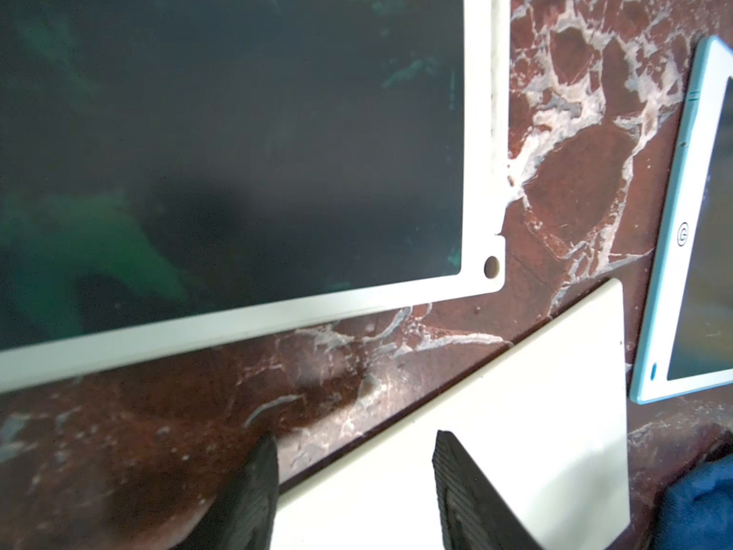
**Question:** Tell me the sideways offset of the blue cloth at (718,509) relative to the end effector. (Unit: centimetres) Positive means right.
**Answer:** 25.4

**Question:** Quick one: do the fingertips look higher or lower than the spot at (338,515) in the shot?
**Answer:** higher

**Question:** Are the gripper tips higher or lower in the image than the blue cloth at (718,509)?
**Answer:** higher

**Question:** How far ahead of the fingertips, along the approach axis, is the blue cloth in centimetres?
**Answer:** 6.4

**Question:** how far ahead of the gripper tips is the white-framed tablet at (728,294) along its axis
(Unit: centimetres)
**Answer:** 12.3

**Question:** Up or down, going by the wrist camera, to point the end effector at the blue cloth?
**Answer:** down

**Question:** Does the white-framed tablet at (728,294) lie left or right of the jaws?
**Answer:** right

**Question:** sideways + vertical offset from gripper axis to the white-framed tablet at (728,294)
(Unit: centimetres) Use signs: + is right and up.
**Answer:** [25.4, -2.7]

